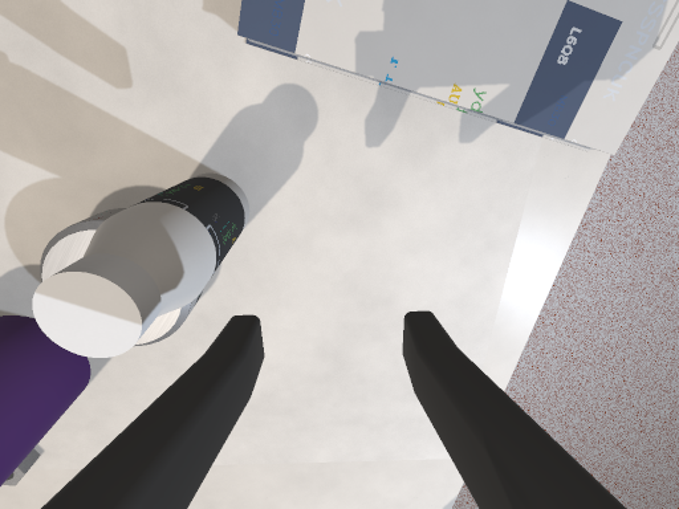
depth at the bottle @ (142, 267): 4.3 in
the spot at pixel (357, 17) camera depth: 6.3 in
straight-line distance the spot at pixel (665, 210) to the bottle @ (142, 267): 58.3 in
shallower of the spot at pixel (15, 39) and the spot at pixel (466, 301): the spot at pixel (15, 39)
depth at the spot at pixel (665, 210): 42.0 in
